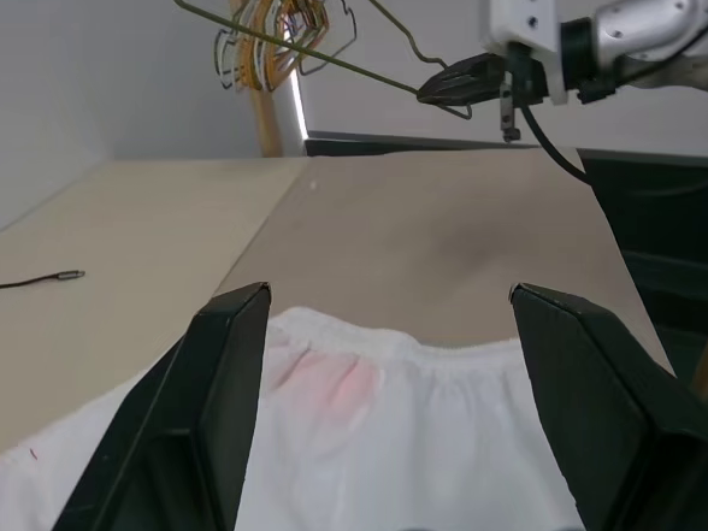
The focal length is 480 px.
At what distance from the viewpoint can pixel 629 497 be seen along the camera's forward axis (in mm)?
66

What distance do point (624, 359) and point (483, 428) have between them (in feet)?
0.792

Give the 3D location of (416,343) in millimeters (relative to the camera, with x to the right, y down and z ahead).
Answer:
(45, 57, 348)

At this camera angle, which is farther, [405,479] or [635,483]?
[405,479]

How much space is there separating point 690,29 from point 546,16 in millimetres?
93

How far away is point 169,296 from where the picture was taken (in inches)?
18.16

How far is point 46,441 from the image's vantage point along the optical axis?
31.0 cm

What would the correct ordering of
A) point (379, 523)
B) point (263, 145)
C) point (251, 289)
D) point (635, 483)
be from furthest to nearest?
point (263, 145)
point (379, 523)
point (251, 289)
point (635, 483)

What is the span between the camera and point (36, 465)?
0.297 meters

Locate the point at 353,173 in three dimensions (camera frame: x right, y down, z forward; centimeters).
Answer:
(-0.2, -13.2, 68.4)

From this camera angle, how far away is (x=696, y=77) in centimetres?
32.9

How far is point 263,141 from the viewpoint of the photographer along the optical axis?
801 mm

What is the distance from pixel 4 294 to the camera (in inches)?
19.38

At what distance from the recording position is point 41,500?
0.277 m

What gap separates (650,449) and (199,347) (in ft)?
0.209

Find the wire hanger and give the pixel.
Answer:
(324, 58)

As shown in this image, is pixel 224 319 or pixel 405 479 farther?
pixel 405 479

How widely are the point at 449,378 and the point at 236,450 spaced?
27.0 centimetres
